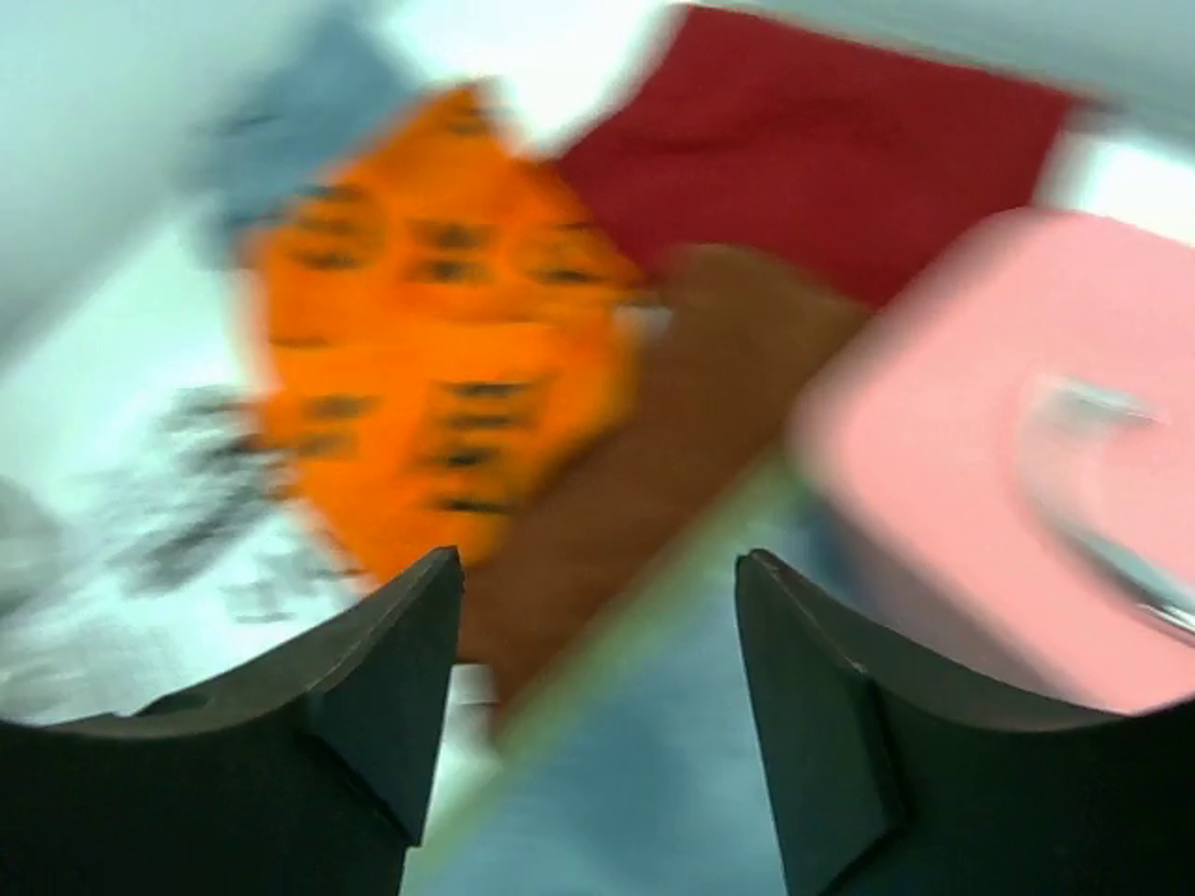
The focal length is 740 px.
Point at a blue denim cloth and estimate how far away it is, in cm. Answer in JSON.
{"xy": [309, 116], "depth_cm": 62.2}
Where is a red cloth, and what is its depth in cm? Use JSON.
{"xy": [841, 157], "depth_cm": 43.4}
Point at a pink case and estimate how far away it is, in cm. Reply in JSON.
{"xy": [906, 434], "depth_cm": 21.3}
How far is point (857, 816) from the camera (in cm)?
8.2
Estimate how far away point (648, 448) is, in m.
0.38
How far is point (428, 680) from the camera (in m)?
0.12
